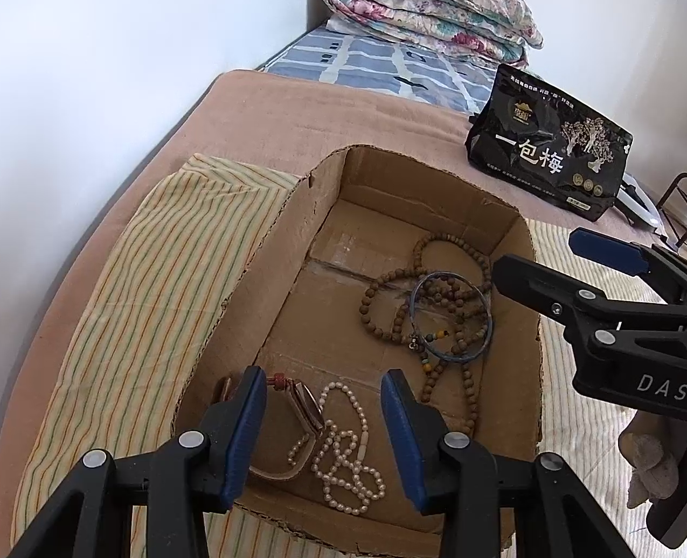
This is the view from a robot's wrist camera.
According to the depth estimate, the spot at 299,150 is 14.0 inches from the camera.
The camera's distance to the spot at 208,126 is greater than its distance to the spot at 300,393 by 7.7 inches.
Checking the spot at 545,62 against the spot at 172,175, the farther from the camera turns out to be the spot at 545,62.
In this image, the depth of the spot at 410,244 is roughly 11.0 inches.
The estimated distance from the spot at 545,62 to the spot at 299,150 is 63.2 inches.
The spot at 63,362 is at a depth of 6.8 inches.
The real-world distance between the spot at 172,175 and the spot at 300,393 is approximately 10.0 inches.
